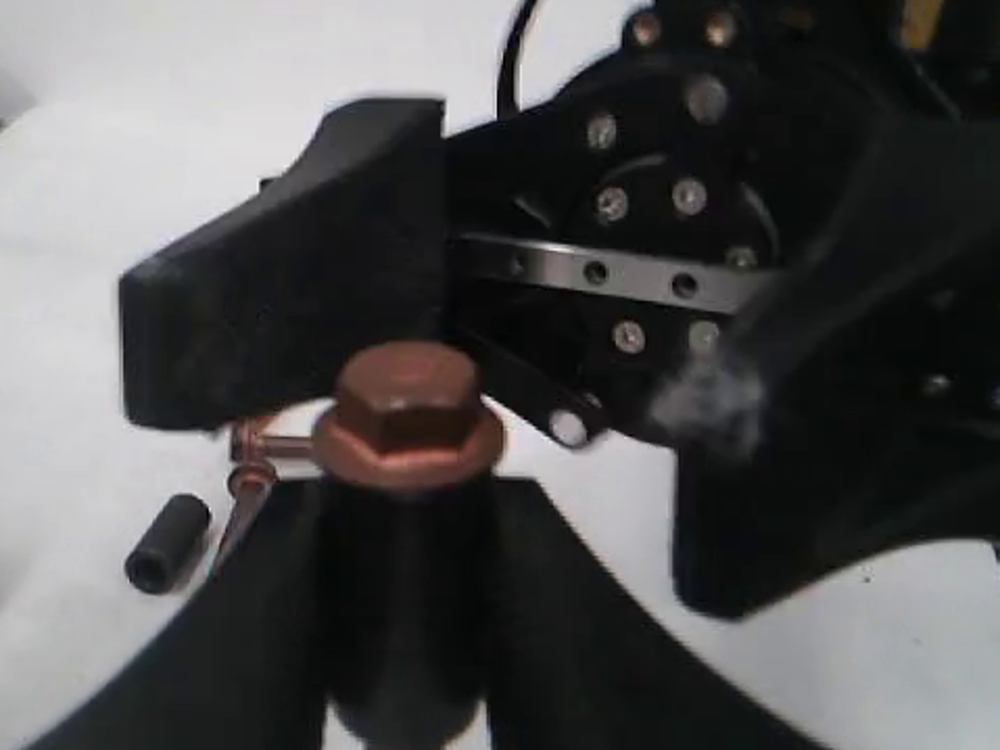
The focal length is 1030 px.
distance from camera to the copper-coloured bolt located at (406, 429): 10.3 cm
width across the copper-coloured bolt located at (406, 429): 1.9 cm
